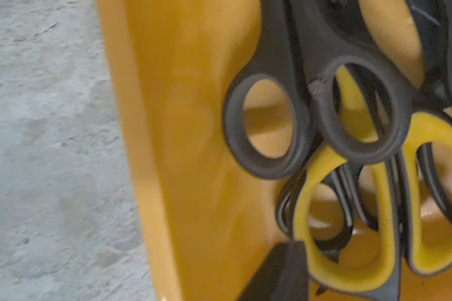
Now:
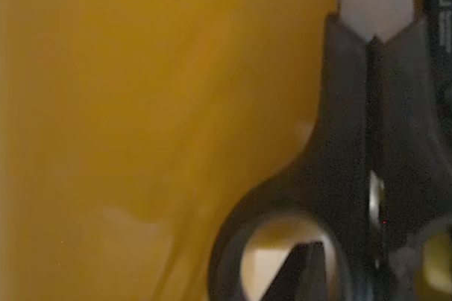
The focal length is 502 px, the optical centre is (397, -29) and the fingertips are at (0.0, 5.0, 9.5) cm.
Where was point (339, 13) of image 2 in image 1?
out of view
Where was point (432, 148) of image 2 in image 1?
[320, 21]
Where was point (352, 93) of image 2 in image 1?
[275, 2]
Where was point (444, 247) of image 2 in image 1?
[351, 85]
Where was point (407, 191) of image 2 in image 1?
[312, 48]
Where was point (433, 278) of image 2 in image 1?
[348, 104]
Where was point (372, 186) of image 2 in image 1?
[295, 51]
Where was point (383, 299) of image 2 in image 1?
[314, 115]
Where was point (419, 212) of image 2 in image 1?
[322, 59]
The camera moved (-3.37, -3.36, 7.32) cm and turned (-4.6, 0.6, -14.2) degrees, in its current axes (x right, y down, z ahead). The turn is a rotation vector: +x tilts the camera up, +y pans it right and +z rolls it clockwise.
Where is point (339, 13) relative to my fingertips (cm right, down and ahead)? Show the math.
Match in image 1: out of view, so can't triangulate
Estimated depth ≈ 9.3 cm
Right of the camera = (x - centre x) × depth / focal length = (339 - 397) × 9.3 / 502 = -1.1 cm
Down from the camera = (y - centre y) × depth / focal length = (13 - (-29)) × 9.3 / 502 = 0.8 cm
From the fingertips = (right, down, depth) - fingertips = (-1.1, 0.8, 9.3) - (0.0, 5.0, 9.5) = (-1.1, -4.2, -0.2) cm
Between the fingers? no
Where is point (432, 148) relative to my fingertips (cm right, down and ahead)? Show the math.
Match in image 1: (320, 21)
Lens distortion: small
Without the rotation = (320, 21) rotated by (4.6, -0.6, 14.2) degrees = (310, -40)
Disparity in y = -40 - 148 = -188 px
Pixels from centre = -40 - (-29) = -11 px
Depth = (focal length × move down - pixels from centre × move ahead) / disparity = (502 × (-3.36) - (-11) × 7.32) / (-188) = (-1686.72 - (-80.52)) / (-188) = -1606.2 / (-188) = 8.5 cm
Right of the camera ≈ 0.6 cm
Down from the camera ≈ 2.8 cm
From the fingertips = (right, down, depth) - fingertips = (0.6, 2.8, 8.5) - (0.0, 5.0, 9.5) = (0.6, -2.2, -1.0) cm
Between the fingers? no
